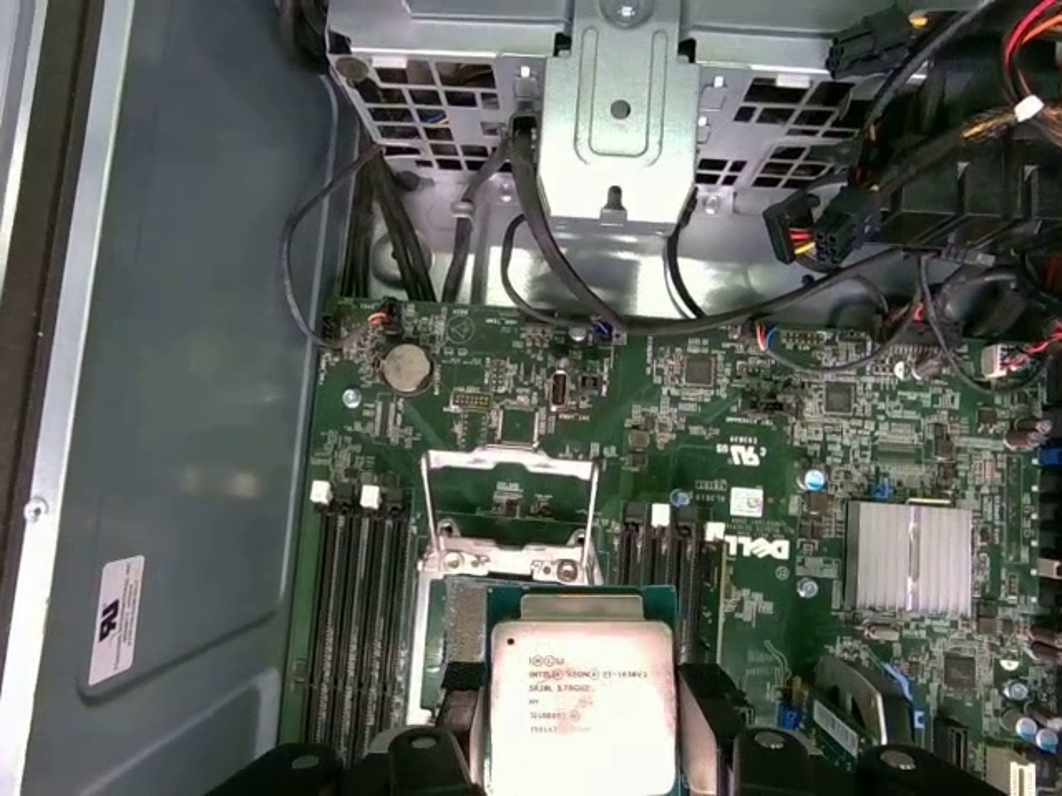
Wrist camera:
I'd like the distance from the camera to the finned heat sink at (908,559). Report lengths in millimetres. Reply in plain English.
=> The finned heat sink at (908,559) is at a depth of 252 mm.
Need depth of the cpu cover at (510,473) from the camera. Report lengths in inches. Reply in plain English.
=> Along the camera's viewing axis, the cpu cover at (510,473) is 11 in out.
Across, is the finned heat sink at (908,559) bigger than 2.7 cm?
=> Yes.
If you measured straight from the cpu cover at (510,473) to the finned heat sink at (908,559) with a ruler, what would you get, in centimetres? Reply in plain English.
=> The straight-line distance between the cpu cover at (510,473) and the finned heat sink at (908,559) is 16 cm.
